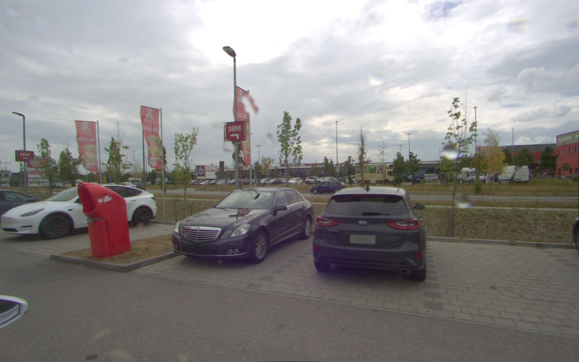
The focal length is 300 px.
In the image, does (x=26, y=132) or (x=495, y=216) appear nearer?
(x=495, y=216)

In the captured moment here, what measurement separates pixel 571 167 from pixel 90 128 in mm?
92332

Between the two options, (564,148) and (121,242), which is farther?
(564,148)

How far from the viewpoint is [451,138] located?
12.3 metres

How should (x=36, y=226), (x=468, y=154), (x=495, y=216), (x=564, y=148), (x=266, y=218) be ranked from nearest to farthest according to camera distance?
(x=266, y=218) < (x=36, y=226) < (x=468, y=154) < (x=495, y=216) < (x=564, y=148)

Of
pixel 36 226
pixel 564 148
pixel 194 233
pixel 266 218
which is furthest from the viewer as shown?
pixel 564 148

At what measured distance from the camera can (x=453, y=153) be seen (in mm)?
11512

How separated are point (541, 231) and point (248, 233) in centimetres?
1347

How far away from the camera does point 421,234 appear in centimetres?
427

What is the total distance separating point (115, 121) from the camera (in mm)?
20914

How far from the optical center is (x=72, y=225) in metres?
9.35

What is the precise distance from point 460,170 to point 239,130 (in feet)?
29.7

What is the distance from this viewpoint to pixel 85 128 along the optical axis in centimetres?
2332

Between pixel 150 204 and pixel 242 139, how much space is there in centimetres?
476

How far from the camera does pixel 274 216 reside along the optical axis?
636 cm

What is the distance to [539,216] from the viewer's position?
43.5 feet

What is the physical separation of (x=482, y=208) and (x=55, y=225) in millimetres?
19105

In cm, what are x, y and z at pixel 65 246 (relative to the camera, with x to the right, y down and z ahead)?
(-579, 149, 763)

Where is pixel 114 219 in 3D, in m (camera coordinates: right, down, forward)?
(-3.59, 0.64, 6.07)

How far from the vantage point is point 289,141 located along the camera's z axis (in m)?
13.7

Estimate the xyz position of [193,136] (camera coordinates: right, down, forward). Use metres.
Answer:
(-5.62, -2.84, 17.33)

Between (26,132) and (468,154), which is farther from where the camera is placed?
(26,132)

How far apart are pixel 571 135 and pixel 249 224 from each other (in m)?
97.7
